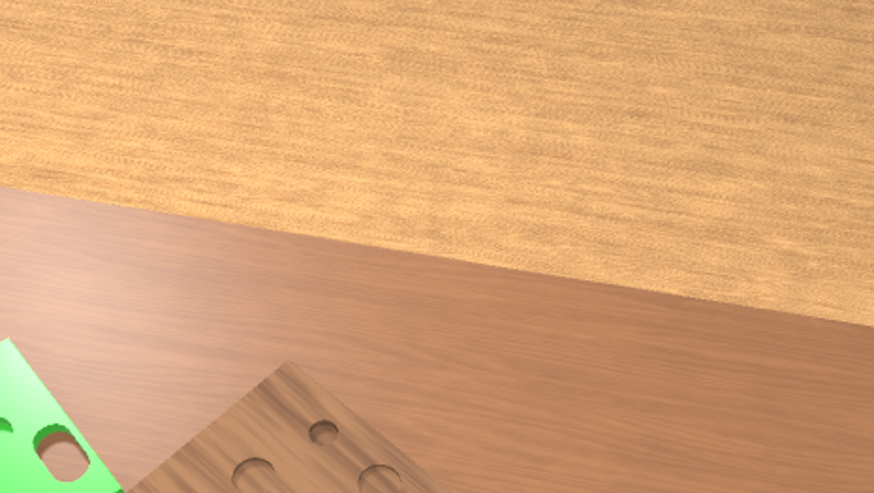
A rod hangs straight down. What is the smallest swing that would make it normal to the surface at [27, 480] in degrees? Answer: 0°
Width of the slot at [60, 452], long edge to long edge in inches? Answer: 1.2 in
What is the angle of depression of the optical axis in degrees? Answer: 48°
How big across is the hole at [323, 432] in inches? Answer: 0.9 in
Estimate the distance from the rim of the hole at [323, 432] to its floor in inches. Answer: 0.3 in
